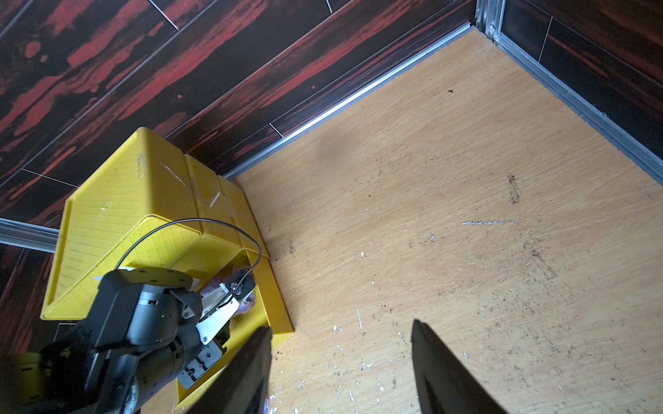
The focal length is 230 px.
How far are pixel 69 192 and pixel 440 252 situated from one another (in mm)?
821

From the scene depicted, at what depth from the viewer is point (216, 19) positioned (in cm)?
37.0

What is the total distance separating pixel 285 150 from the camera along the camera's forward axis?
1.839ft

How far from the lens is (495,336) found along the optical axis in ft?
0.903

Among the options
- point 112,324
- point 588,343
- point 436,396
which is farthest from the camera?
point 588,343

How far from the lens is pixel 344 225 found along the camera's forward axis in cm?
41.6

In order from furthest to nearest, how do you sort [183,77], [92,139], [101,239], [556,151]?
[92,139], [183,77], [556,151], [101,239]

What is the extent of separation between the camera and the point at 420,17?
1.517ft

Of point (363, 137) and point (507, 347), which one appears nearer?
point (507, 347)

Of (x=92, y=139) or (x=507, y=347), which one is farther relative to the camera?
(x=92, y=139)

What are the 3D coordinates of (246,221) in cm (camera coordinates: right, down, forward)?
(-17.7, 3.0, 45.8)

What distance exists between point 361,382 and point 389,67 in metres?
0.567

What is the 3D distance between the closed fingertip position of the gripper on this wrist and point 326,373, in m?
0.299

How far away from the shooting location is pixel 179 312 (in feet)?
0.822

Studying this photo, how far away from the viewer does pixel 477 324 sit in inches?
11.28

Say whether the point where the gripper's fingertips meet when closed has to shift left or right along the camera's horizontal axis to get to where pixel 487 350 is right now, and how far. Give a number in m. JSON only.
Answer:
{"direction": "right", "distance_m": 0.178}

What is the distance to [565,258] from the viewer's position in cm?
27.5

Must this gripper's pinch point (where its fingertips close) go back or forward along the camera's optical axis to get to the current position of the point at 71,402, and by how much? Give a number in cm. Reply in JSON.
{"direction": "forward", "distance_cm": 8.6}

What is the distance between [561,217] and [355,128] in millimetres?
356

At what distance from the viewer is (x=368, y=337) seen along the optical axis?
331mm

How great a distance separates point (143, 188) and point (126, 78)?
0.789 ft

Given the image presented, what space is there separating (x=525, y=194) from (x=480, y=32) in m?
0.332

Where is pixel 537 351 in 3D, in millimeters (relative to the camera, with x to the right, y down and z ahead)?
(223, 151, 256)

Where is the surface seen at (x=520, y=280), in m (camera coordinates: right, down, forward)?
(0.227, 0.086, 0.285)

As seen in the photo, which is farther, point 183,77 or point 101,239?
point 183,77

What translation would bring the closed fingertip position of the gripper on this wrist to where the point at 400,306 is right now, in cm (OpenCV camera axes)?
(9.1, 8.4, 23.4)

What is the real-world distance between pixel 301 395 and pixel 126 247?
30.0 centimetres
